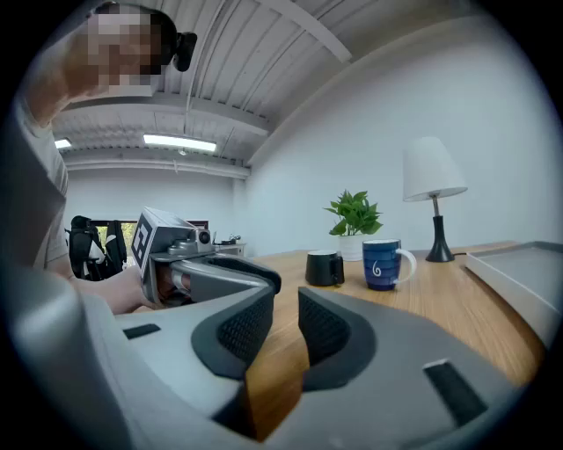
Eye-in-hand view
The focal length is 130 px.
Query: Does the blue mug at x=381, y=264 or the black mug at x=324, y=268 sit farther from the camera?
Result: the black mug
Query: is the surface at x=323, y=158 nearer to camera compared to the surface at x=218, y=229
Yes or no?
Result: yes
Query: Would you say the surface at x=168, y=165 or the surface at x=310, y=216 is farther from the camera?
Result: the surface at x=168, y=165
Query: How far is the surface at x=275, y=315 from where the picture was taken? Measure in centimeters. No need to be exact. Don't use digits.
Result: eighteen centimetres
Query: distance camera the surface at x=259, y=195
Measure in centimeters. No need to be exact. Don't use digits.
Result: two hundred forty-eight centimetres
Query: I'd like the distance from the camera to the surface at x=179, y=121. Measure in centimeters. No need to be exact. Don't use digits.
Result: one hundred sixty-eight centimetres
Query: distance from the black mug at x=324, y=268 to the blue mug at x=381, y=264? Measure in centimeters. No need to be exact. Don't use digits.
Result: twelve centimetres
